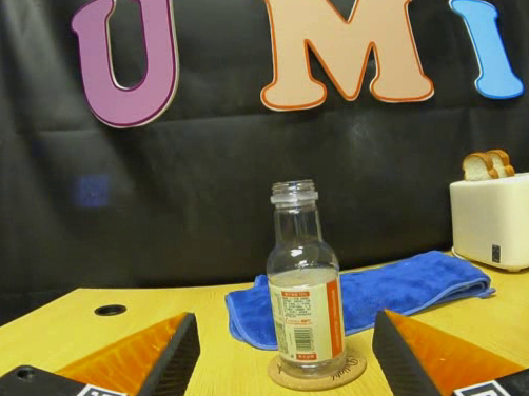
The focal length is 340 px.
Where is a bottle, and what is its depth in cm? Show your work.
Position in the image: (300, 263)
Opposite edges: (267, 283), (339, 276)
Size in the image = sqrt((339 - 267)^2 + (283 - 276)^2) = 72 px
Real size: about 5.4 cm
Depth = focal length * real size / size in the image = 340 * 5.4 / 72 = 25.5 cm
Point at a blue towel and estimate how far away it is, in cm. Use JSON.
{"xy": [427, 279], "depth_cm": 40.3}
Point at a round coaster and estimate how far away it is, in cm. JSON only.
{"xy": [310, 384], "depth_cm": 23.2}
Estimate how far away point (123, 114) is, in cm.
51.6
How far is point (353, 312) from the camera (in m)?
0.356
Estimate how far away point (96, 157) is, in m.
0.529
